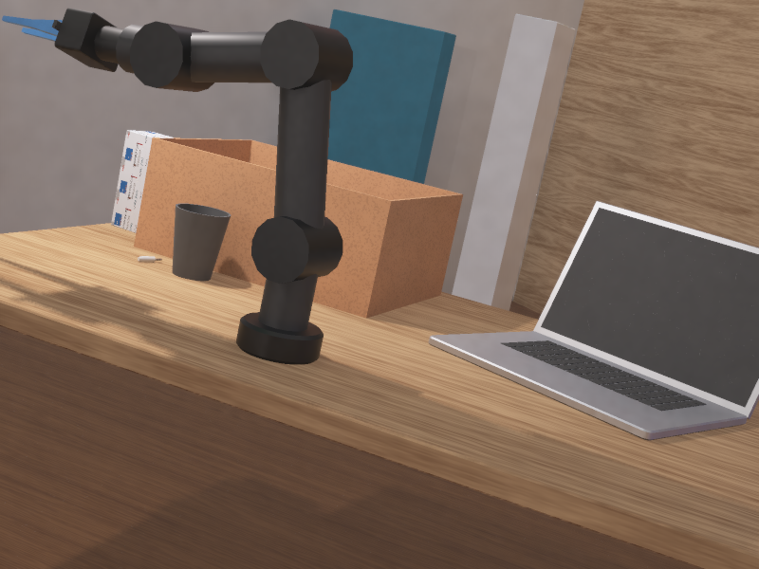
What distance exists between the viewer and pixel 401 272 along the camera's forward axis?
175.4 cm

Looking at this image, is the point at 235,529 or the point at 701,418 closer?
the point at 701,418

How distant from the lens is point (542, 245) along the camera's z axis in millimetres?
5665

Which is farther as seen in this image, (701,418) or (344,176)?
(344,176)

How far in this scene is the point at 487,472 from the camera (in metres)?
1.17

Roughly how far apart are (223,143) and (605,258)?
26.08 inches

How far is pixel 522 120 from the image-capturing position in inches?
177.02

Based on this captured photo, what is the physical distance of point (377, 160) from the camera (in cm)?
469.0

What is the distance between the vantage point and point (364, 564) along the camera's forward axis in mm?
2537

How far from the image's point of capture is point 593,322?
5.621 feet

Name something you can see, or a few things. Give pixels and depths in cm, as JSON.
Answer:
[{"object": "cup", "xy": [197, 240], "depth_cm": 166.1}]

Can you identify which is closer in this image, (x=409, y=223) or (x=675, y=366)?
(x=675, y=366)

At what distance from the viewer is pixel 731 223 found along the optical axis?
4.73 meters

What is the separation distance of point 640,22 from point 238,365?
4.30 meters

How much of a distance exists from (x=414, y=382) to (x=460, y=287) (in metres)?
3.27

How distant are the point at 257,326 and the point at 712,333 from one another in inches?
25.03

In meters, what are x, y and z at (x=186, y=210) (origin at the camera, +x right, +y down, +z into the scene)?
(-0.278, -0.107, 1.711)

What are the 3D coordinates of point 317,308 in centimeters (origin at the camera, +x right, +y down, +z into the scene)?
(-8.7, 3.4, 166.9)
